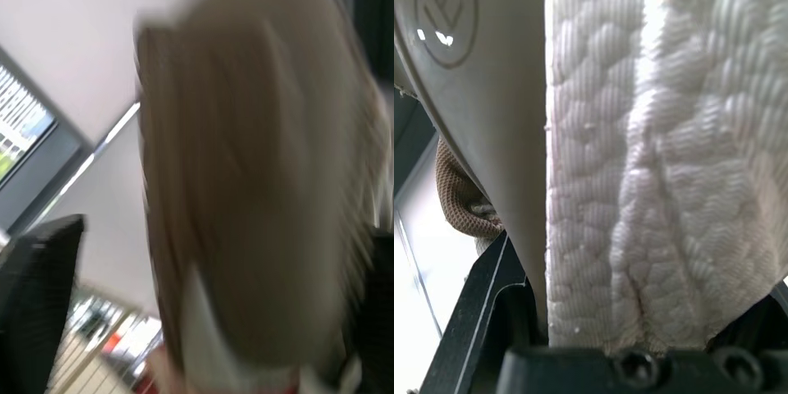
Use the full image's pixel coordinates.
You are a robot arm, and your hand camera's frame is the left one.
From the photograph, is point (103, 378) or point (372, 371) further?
point (103, 378)

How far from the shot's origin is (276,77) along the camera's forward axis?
6.5 cm

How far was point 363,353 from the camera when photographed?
76mm

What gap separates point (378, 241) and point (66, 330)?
73 millimetres

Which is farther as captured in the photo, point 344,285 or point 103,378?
point 103,378

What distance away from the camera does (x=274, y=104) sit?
66 mm

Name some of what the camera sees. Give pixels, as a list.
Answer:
- blurred tan shoe (246, 190)

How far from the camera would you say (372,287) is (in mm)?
74

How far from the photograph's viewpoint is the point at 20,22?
0.80 m

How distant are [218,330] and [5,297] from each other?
4.3cm

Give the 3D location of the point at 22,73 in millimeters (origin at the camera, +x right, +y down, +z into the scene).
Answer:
(-434, -311, 844)

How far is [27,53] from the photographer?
83.5cm

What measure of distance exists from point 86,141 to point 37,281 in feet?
3.32

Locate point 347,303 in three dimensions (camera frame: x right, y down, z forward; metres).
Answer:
(0.031, 0.022, 0.075)

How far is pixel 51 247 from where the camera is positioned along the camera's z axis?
7.7 cm

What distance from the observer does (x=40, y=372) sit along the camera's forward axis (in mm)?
69
